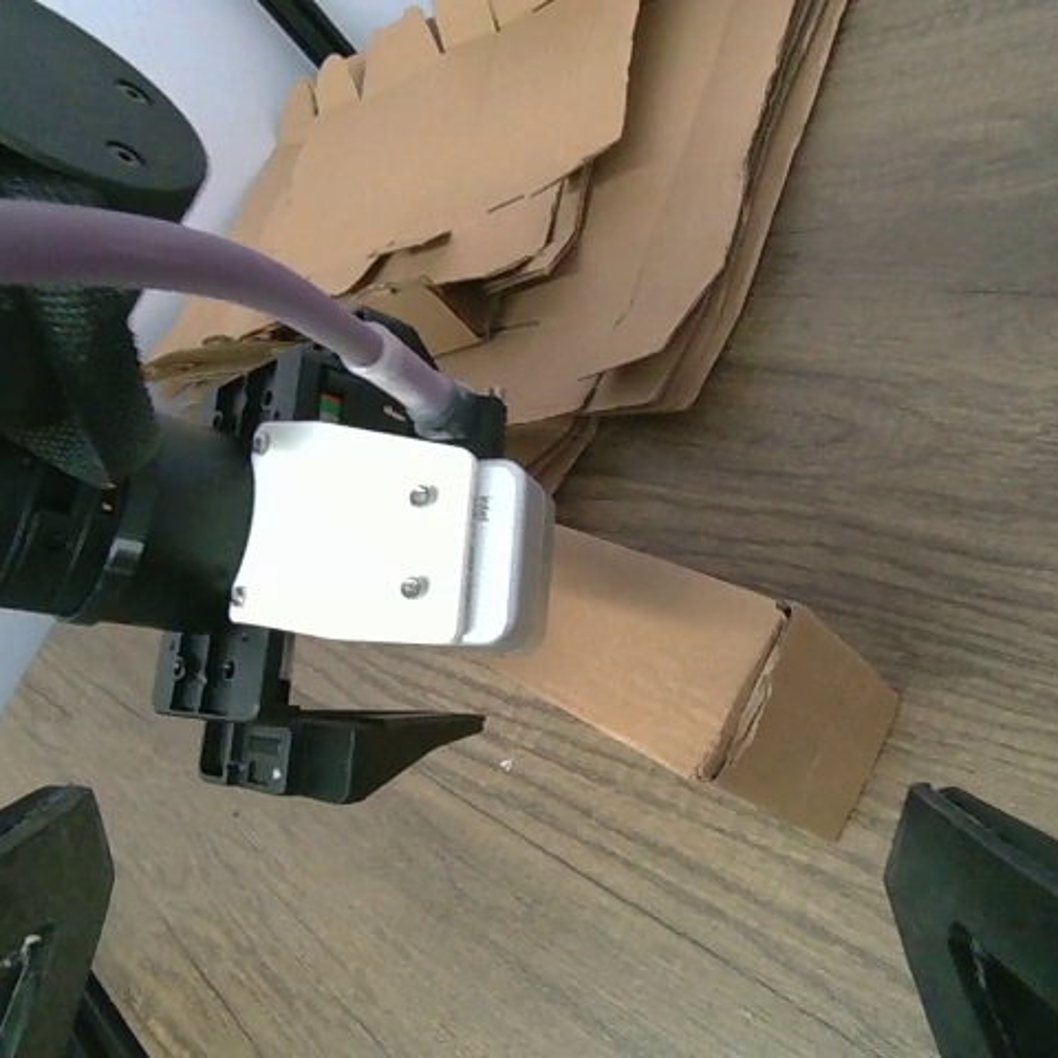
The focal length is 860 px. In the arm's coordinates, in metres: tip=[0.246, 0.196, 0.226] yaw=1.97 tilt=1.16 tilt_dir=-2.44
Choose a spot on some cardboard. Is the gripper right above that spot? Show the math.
Cardboard: pixel (726, 684)
Where the gripper would land: (944, 1026)
Error right in the picture ≈ -0.011 m
Error up in the picture ≈ 0.067 m
Picture right, in the arm's axes = (cos(yaw), sin(yaw)) = (cos(1.97), sin(1.97)) = (-0.389, 0.921)
Picture up, in the arm's axes = (-sin(yaw), cos(yaw)) = (-0.921, -0.389)
Move = error right · picture right + error up · picture up = -0.011 · (-0.389, 0.921) + 0.067 · (-0.921, -0.389) = (-0.057, -0.036) m
Target = tip + move = (0.246, 0.196) + (-0.057, -0.036) = (0.189, 0.160) m
Length of the move = √((-0.057)² + (-0.036)²) = 0.067 m
Lined up (within 0.02 m)? 0.067 ≥ 0.02, so no
